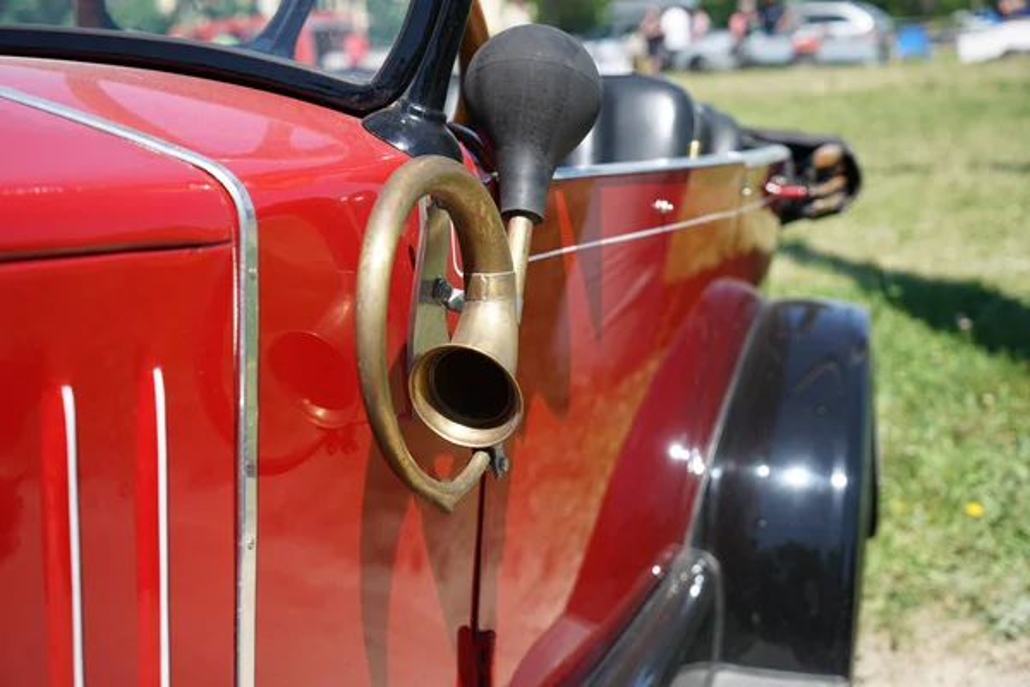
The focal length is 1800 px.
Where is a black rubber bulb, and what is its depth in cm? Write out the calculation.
Pixel: (531, 109)
Endpoints: (524, 215), (538, 24)
Apparent span = sqrt((538 - 524)^2 + (215 - 24)^2) = 192 px
Physical span ≈ 14.7 cm
Distance from the camera = focal length * physical span / apparent span = 1800 * 14.7 / 192 = 137.8 cm
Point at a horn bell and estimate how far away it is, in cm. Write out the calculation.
Pixel: (474, 370)
Endpoints: (455, 443), (498, 273)
Apparent span = sqrt((498 - 455)^2 + (443 - 273)^2) = 175 px
Physical span ≈ 12.5 cm
Distance from the camera = focal length * physical span / apparent span = 1800 * 12.5 / 175 = 128.6 cm
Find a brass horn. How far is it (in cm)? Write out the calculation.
Pixel: (476, 346)
Endpoints: (435, 157), (452, 507)
Apparent span = sqrt((452 - 435)^2 + (507 - 157)^2) = 350 px
Physical span ≈ 24.8 cm
Distance from the camera = focal length * physical span / apparent span = 1800 * 24.8 / 350 = 127.5 cm
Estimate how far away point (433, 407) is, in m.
1.278
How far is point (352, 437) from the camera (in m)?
1.291
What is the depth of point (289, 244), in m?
1.226
